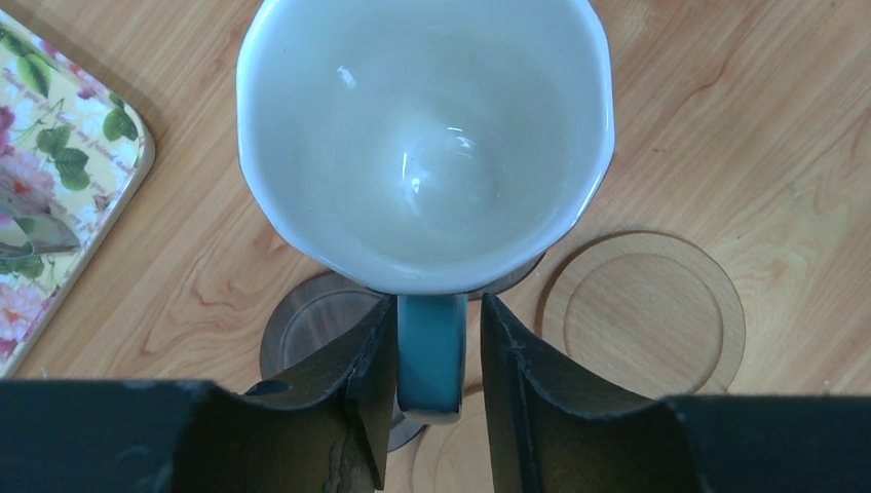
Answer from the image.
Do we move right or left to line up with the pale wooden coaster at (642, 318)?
Right
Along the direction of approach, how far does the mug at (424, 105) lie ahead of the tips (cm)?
2.5 centimeters
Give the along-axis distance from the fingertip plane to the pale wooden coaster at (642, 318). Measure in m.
0.023 meters
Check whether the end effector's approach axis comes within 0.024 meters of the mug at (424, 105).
No
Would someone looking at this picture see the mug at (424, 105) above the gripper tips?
Yes
